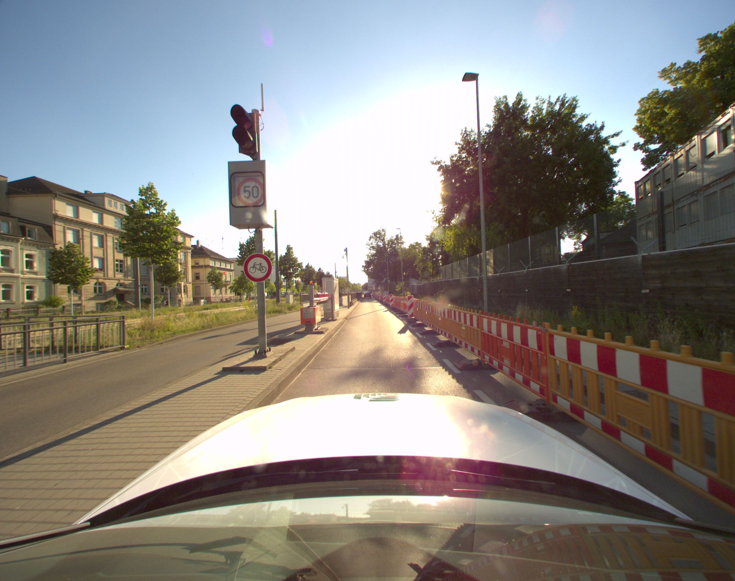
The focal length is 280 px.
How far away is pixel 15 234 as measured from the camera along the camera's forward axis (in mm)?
32044

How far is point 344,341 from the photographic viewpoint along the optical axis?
339 inches

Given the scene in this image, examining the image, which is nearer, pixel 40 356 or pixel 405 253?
pixel 40 356

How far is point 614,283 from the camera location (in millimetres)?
7293

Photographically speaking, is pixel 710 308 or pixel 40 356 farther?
pixel 40 356

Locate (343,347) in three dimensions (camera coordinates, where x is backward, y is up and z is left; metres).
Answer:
(-7.72, -1.61, 0.82)

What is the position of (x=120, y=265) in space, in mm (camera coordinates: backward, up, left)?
(-48899, 4100, 44932)

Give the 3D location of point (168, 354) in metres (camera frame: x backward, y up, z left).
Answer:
(-7.13, -1.68, 5.31)

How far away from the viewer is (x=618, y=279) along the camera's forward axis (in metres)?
7.23

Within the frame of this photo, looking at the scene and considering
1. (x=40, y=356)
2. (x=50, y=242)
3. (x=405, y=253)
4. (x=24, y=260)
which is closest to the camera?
(x=40, y=356)

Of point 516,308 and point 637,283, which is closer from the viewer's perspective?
point 637,283

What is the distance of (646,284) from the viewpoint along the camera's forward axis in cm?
644

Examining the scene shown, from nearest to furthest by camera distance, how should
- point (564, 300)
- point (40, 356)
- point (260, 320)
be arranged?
point (40, 356) < point (564, 300) < point (260, 320)

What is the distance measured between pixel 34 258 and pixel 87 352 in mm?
45548

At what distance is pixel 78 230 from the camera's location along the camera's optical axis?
40.4 m

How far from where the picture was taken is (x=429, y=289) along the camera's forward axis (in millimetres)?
29586

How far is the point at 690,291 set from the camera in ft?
18.2

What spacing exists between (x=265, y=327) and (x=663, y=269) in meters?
13.3

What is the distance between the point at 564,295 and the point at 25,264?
2173 inches

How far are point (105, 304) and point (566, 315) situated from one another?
56.4 meters

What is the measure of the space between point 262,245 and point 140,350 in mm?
14219

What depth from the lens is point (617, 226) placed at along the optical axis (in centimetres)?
1004

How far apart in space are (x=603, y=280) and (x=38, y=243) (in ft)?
185
